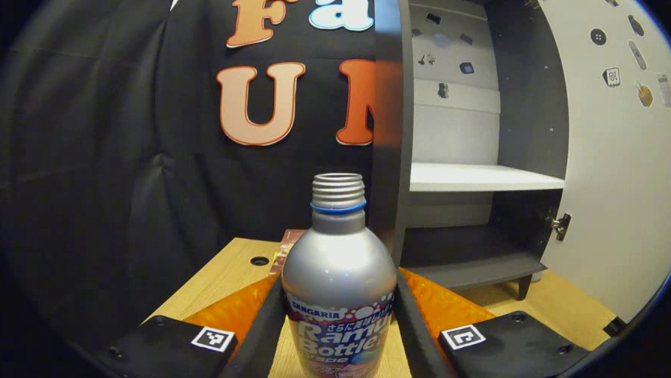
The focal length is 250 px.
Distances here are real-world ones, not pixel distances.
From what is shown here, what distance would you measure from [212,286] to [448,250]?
0.579 metres

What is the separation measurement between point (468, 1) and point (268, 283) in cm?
94.5

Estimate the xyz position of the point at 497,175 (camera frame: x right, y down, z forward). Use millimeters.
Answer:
(309, -21, 385)

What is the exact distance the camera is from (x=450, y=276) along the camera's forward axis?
0.384 metres

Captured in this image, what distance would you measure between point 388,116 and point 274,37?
2.016ft

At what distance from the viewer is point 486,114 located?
556mm

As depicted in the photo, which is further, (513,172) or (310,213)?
(310,213)

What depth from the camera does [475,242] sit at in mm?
504

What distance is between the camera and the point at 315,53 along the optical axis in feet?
2.194

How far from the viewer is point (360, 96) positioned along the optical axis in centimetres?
68.7

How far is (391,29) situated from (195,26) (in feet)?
2.908

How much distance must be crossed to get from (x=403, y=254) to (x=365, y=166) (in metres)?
0.362

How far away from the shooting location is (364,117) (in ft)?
2.304

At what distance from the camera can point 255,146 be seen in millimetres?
769

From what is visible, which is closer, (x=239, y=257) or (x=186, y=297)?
(x=186, y=297)

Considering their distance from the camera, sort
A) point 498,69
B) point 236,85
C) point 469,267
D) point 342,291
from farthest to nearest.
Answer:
1. point 236,85
2. point 498,69
3. point 469,267
4. point 342,291

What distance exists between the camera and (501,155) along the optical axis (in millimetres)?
567

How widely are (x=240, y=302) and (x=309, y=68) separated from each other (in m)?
0.768

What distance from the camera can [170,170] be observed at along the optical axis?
757mm

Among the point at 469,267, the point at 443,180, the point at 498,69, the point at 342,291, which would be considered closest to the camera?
the point at 342,291

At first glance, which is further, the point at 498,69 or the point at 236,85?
the point at 236,85

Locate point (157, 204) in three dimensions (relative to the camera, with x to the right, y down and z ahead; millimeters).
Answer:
(-654, 83, 713)

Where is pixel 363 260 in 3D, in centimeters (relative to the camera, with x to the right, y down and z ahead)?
(1.3, 3.9, 10.9)
